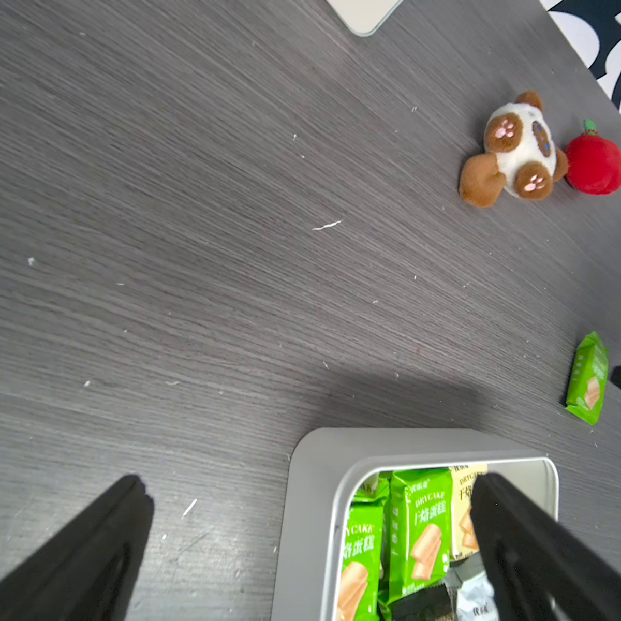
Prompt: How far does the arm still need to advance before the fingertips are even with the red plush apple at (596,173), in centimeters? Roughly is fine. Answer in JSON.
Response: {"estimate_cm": 31}

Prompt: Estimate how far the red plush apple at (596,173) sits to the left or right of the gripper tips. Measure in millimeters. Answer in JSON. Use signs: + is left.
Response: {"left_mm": -305}

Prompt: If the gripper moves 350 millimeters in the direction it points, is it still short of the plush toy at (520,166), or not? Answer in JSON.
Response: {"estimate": false}

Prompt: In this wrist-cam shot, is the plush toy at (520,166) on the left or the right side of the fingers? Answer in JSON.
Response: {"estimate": "right"}

